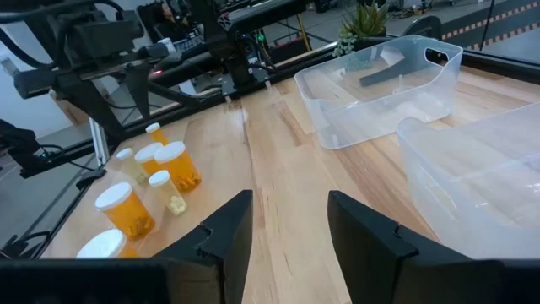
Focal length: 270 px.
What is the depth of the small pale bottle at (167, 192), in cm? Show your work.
Physical span ≈ 6.4 cm
Edge pixels: (156, 173), (179, 214)
Span in pixels = √((179 − 156)² + (214 − 173)²) = 47 px
Depth = focal length × physical span ÷ span in pixels = 270 × 6.4 ÷ 47 = 36.8 cm
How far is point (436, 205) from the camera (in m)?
0.20
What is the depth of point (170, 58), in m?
1.10
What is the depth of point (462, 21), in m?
3.21
